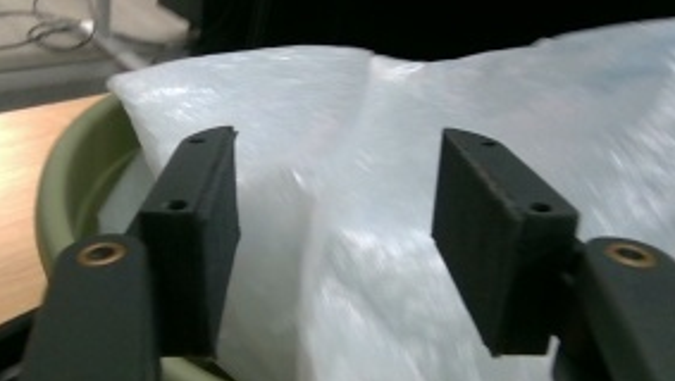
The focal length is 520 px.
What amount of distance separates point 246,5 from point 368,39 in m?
0.47

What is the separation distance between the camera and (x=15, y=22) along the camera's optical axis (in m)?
1.96

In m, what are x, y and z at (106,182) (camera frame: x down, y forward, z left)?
(-0.004, 0.216, 0.099)

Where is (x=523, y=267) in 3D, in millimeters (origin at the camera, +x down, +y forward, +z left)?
(12, 79, -28)

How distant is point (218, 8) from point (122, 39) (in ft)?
1.77

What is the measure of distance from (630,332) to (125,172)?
211 millimetres

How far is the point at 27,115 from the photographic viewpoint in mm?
520

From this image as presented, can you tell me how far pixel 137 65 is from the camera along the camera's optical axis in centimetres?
192.1

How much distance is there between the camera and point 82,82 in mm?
1776

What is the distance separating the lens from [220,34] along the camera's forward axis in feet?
6.35

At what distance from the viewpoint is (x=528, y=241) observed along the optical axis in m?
0.08

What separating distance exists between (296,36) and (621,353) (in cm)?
178.8

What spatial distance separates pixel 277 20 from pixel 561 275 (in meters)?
1.73

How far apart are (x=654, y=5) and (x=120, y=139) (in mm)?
1157

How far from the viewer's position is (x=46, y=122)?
20.47 inches

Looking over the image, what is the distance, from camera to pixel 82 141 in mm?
194

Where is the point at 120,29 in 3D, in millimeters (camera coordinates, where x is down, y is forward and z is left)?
(-698, 2176, 941)

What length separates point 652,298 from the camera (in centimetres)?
6.7
